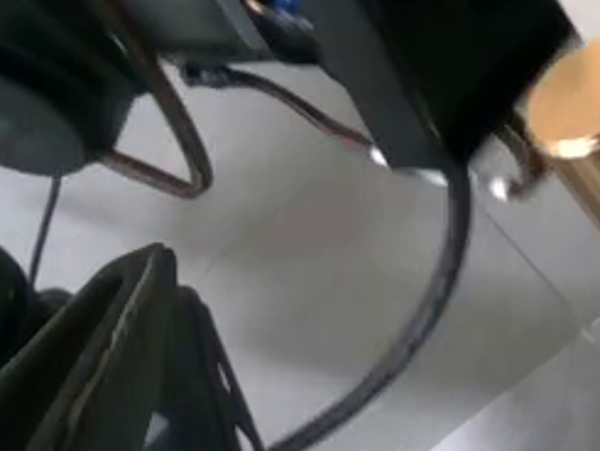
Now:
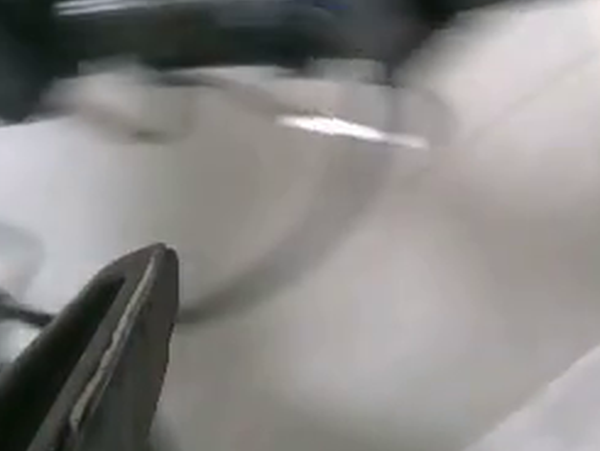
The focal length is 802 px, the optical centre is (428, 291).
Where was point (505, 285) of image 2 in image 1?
[544, 209]
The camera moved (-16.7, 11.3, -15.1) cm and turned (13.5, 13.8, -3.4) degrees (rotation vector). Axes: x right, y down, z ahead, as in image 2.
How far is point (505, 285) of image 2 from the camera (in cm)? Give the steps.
Match in image 1: (544, 209)
Lens distortion: small
With the camera's turn undone = (544, 209) rotated by (-13.5, -13.8, 3.4) degrees = (348, 401)
Parallax in x = 348 - 505 = -157 px
Pixels from centre = 348 - 428 = -80 px
Depth = (focal length × move right - pixels from centre × move ahead) / parallax = (802 × (-16.7) - (-80) × (-15.1)) / (-157) = (-13393.4 - 1208) / (-157) = -14601.4 / (-157) = 93.0 cm
